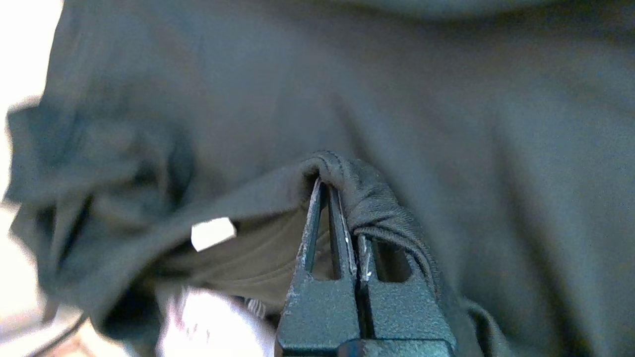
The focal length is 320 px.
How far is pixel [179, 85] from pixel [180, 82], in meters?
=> Close to 0.002 m.
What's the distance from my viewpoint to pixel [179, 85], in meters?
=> I'd estimate 0.218 m.
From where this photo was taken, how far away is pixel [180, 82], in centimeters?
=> Maybe 21.8 cm.
